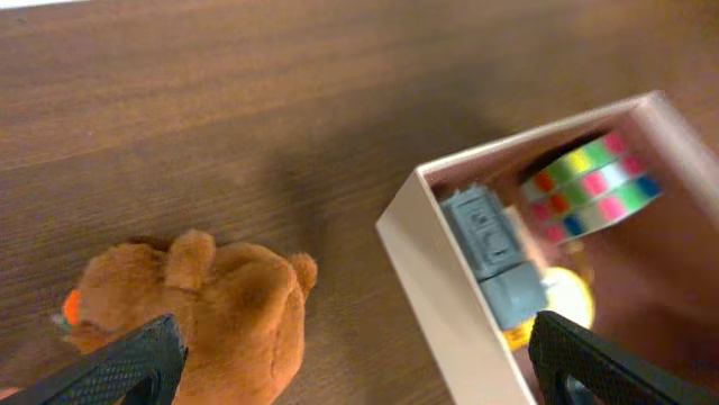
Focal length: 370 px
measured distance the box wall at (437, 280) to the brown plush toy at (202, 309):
12 cm
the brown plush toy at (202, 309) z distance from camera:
16 cm
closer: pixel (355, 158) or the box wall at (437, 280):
The box wall at (437, 280)
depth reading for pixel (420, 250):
22 cm
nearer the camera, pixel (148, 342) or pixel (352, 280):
Pixel (148, 342)
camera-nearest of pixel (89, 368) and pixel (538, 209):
Pixel (89, 368)
